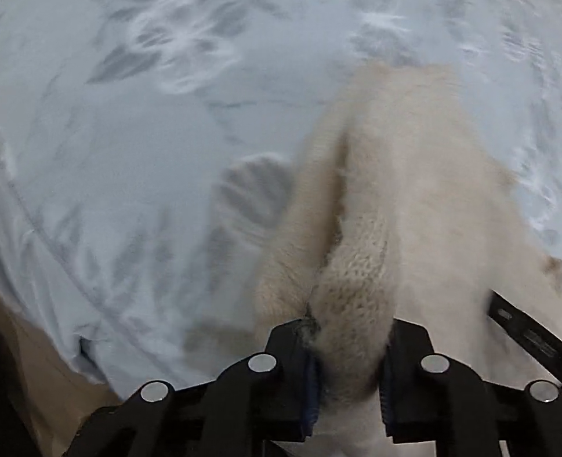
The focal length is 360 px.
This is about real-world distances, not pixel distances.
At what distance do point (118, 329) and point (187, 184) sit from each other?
3.35 inches

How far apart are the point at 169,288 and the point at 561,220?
1.492 feet

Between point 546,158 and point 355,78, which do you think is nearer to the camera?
point 355,78

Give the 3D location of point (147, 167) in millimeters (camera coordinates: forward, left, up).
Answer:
(172, 69, 30)

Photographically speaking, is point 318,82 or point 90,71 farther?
point 318,82

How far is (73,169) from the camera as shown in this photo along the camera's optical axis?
157 millimetres

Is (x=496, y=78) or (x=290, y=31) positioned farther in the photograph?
(x=496, y=78)

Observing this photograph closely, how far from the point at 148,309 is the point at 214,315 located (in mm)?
35

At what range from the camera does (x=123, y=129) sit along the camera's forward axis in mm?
168

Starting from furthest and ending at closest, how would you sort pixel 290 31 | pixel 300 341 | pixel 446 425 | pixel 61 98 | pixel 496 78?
pixel 496 78 → pixel 290 31 → pixel 61 98 → pixel 300 341 → pixel 446 425

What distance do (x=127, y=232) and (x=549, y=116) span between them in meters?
0.518

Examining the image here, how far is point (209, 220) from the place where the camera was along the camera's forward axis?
0.603 ft

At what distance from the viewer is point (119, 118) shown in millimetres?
167

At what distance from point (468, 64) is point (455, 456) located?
360mm

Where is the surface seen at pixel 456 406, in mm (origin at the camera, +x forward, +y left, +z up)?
(57, -32, -36)

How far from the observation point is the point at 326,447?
20.2 cm

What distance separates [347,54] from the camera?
0.228 m

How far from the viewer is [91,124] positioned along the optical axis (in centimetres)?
16.1

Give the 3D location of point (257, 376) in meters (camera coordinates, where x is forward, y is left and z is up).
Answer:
(0.074, 0.006, -0.033)

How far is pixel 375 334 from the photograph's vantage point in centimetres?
8.5

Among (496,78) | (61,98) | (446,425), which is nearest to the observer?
(446,425)

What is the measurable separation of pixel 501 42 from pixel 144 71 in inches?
16.23

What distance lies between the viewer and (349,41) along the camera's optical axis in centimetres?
23.0
